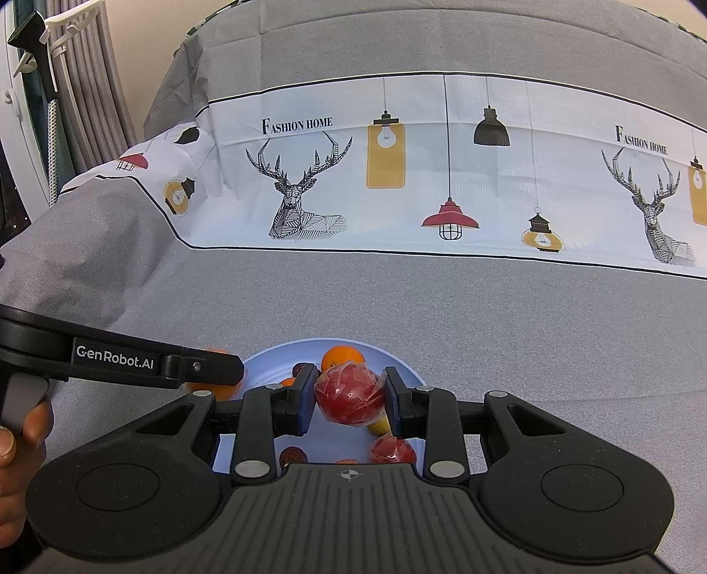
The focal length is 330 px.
**What's the minimum gripper opening that fits around the plastic-wrapped red fruit located at (349, 393)? No need to be exact. Answer in a sentence.**
That'd be about 3 cm.

**What's the range from the camera to the plastic-wrapped red fruit located at (349, 393)? No need to be exact. Tell me briefly.**
Close to 13 cm.

